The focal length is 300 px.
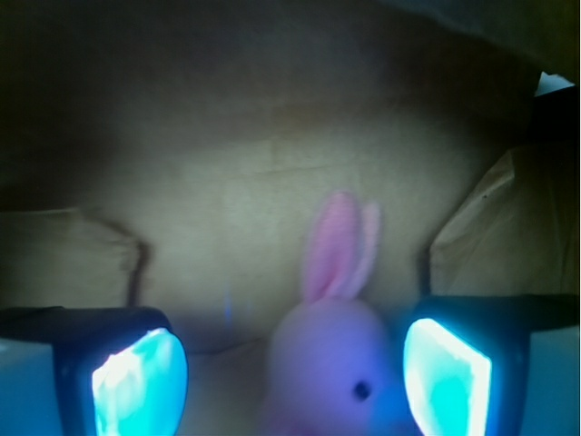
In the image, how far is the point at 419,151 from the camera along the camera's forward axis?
0.344 feet

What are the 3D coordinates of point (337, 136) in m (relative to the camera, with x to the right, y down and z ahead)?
(0.021, -0.030, 0.103)

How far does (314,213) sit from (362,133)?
0.032m

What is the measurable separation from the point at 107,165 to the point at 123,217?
1.9 cm

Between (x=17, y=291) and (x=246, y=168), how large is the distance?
0.098 metres

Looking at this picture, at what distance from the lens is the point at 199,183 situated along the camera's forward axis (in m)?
0.106

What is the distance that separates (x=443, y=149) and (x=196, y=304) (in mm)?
104

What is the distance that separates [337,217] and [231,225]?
37mm

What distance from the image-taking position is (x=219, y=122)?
10.0cm

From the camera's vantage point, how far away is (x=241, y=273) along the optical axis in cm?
10.7

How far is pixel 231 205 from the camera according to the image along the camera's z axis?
10.6 centimetres

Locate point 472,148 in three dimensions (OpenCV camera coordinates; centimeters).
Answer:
(7.1, -2.7, 10.5)

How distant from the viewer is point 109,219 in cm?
10.6

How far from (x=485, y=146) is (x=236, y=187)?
9.2 centimetres

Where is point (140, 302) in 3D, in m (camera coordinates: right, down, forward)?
(-0.049, 0.029, 0.106)

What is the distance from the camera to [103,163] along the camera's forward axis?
0.103 metres

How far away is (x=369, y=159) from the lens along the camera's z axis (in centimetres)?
10.4

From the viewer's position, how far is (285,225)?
10.6 centimetres
